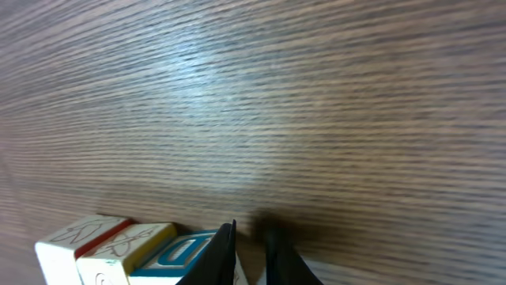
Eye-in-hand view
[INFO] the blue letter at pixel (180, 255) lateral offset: left: 27 mm
